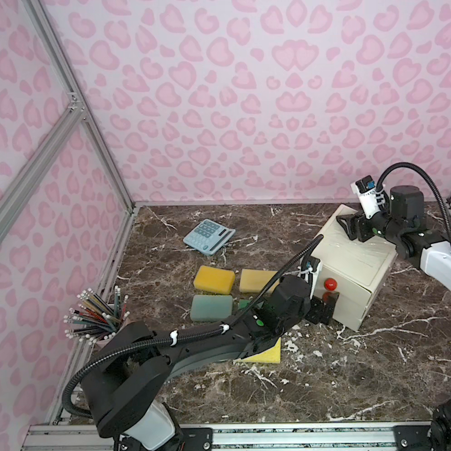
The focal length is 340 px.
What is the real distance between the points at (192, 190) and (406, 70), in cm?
78.2
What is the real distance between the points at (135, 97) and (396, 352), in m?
1.000
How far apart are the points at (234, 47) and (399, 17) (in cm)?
41.4
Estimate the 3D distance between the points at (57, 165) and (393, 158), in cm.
100.4
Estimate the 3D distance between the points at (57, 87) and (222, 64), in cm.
43.2
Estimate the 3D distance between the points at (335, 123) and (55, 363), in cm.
101.9
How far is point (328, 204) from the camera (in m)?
1.226
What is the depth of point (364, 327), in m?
0.928
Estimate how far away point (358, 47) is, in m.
0.883
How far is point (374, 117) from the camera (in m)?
1.025
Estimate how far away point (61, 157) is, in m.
0.921
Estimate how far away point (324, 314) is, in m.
0.750
